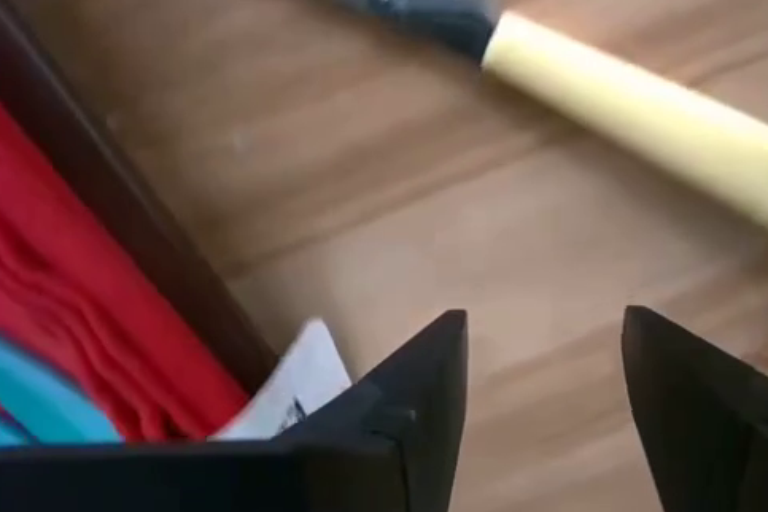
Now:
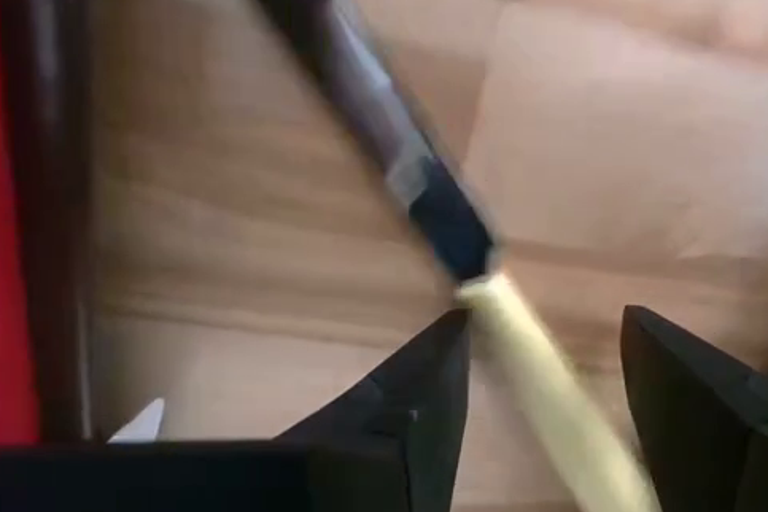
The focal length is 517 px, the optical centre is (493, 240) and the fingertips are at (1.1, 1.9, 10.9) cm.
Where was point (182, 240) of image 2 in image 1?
[249, 174]
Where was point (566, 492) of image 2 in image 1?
[765, 232]
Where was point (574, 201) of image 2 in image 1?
out of view
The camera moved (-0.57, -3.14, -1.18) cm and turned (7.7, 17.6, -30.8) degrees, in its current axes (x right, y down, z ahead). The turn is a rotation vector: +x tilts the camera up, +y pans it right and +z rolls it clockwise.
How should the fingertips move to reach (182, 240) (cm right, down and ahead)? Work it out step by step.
Same point in image 1: (249, 174)
Lens distortion: small
With the camera's turn undone = (249, 174) rotated by (-7.7, -17.6, 30.8) degrees = (102, 52)
Disparity in y = 52 - 240 = -188 px
Pixels from centre = 52 - 240 = -188 px
Depth = (focal length × move down - pixels from centre × move ahead) / disparity = (517 × (-3.14) - (-188) × (-1.18)) / (-188) = (-1623.38 - 221.84) / (-188) = -1845.22 / (-188) = 9.8 cm
Right of the camera = (x - centre x) × depth / focal length = (182 - 493) × 9.8 / 517 = -5.9 cm
Down from the camera = (y - centre y) × depth / focal length = (240 - 240) × 9.8 / 517 = 0.0 cm
From the fingertips = (right, down, depth) - fingertips = (-5.9, 0.0, 9.8) - (1.1, 1.9, 10.9) = (-7.0, -1.9, -1.1) cm
Would closing now pinch that exact spot? no
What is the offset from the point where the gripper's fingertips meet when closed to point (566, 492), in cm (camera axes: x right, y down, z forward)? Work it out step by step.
Same point in image 1: (765, 232)
Lens distortion: small
With the camera's turn undone = (765, 232) rotated by (-7.7, -17.6, 30.8) degrees = (548, 387)
Disparity in y = 387 - 492 = -105 px
Pixels from centre = 387 - 240 = 147 px
Depth = (focal length × move down - pixels from centre × move ahead) / disparity = (517 × (-3.14) - 147 × (-1.18)) / (-105) = (-1623.38 - (-173.46)) / (-105) = -1449.92 / (-105) = 13.8 cm
Right of the camera = (x - centre x) × depth / focal length = (566 - 493) × 13.8 / 517 = 1.9 cm
Down from the camera = (y - centre y) × depth / focal length = (492 - 240) × 13.8 / 517 = 6.7 cm
From the fingertips = (right, down, depth) - fingertips = (1.9, 6.7, 13.8) - (1.1, 1.9, 10.9) = (0.8, 4.8, 2.9) cm
Would closing now pinch that exact spot? no
